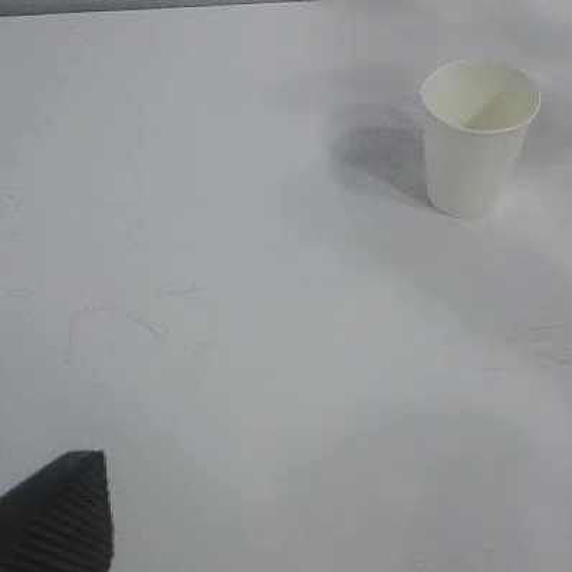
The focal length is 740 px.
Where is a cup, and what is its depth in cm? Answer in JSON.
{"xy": [480, 104], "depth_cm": 49.3}
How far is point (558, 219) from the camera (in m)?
0.504
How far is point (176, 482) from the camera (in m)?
0.397
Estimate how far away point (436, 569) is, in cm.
36.8
